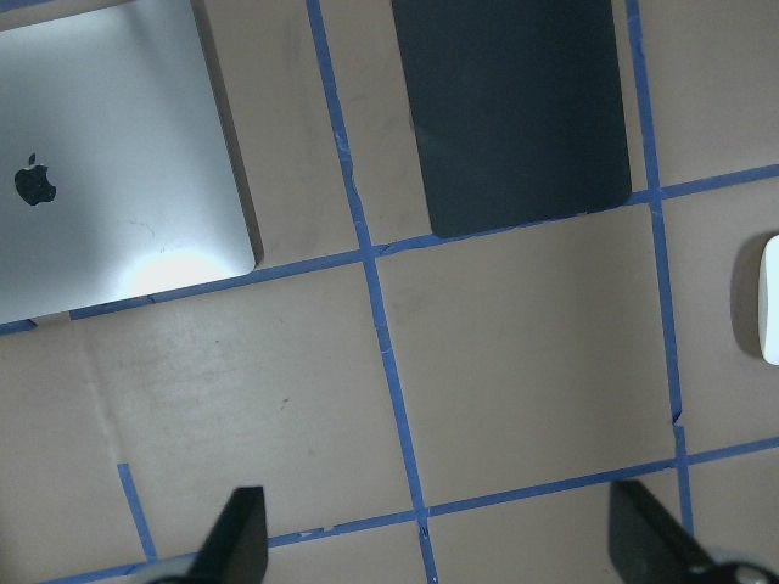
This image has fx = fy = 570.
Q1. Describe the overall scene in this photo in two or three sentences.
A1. A tan surface is marked into a grid with thin blue lines and seen from above. A closed silver laptop lies at the upper left, a flat dark rectangular item with rounded corners is at the top, and part of a white object shows at the right edge. Two dark gripper tips poke in along the bottom.

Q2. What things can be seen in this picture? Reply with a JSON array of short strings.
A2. ["silver laptop", "flat dark rectangular item", "white object at the right edge", "blue grid lines", "tan surface", "dark gripper tips"]

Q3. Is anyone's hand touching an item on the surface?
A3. No, no hand is visible.

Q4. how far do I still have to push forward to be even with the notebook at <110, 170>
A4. The notebook at <110, 170> is 28.7 centimetres ahead.

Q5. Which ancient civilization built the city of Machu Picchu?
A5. Machu Picchu was built by the Inca.

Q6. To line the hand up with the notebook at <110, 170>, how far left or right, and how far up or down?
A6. Slide 22.9 centimetres to the left and 11.9 centimetres up.

